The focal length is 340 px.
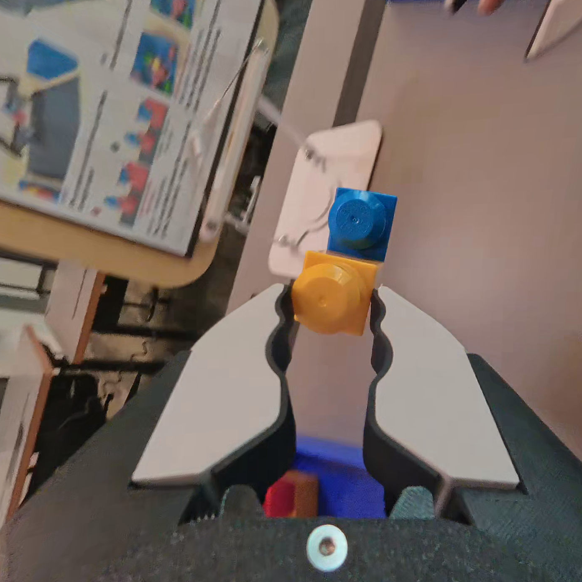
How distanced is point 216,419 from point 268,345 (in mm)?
27

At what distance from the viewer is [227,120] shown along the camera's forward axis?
1.263 ft

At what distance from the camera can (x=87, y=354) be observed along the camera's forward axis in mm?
3831

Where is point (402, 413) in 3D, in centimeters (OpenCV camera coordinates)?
(2.5, 2.7, 7.1)

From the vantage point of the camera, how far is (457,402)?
72 millimetres

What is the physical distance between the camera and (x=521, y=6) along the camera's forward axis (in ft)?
1.130

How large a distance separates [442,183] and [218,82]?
0.260 meters

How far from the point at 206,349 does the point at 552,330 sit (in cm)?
29.4

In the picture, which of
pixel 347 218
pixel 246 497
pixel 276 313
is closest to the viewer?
pixel 246 497

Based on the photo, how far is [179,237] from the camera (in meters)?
0.381

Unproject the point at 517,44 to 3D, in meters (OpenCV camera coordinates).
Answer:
(0.234, -0.252, 0.338)

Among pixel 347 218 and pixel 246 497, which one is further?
pixel 347 218

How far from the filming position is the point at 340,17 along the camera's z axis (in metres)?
0.573

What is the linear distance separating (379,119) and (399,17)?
0.146 m

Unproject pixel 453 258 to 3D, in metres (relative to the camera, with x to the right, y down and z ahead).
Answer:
(0.172, -0.033, 0.337)

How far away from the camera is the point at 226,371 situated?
0.285 feet

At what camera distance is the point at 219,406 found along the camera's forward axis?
0.076 meters

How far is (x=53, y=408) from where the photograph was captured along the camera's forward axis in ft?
5.005

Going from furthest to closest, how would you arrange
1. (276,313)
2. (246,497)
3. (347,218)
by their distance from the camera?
(347,218) → (276,313) → (246,497)

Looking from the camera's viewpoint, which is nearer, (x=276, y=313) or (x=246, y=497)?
(x=246, y=497)

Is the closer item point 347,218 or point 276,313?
point 276,313

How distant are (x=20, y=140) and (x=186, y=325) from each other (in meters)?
2.062
